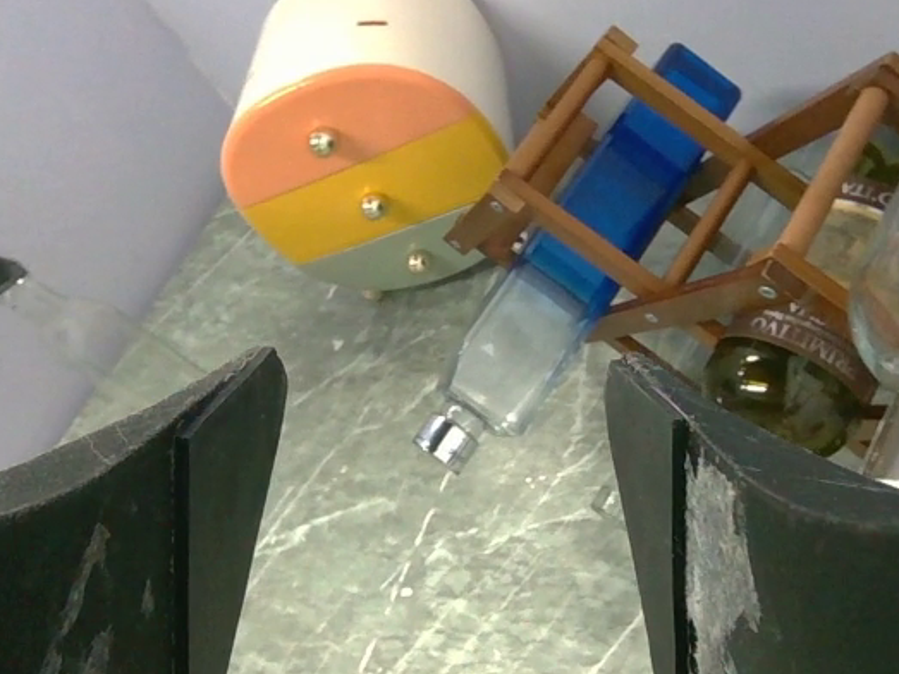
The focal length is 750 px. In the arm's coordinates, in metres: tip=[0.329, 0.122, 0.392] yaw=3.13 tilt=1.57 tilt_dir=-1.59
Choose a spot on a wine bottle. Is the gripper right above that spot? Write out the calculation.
Wine bottle: at (786, 373)
Where the gripper would land: below the image
Gap right in the image ≈ 0.067 m
Gap up in the image ≈ 0.100 m
Image right, in the arm's axes = (cos(yaw), sin(yaw)) = (cos(3.13), sin(3.13)) = (-1.000, 0.012)
Image up, in the arm's axes = (-sin(yaw), cos(yaw)) = (-0.012, -1.000)
Move = gap right × image right + gap up × image up = 0.067 × (-1.000, 0.012) + 0.100 × (-0.012, -1.000) = (-0.068, -0.099) m
Target = tip + move = (0.329, 0.122) + (-0.068, -0.099) = (0.261, 0.023) m
Length of the move = √((-0.068)² + (-0.099)²) = 0.120 m
Lined up (within 0.02 m)? 0.120 ≥ 0.02, so no
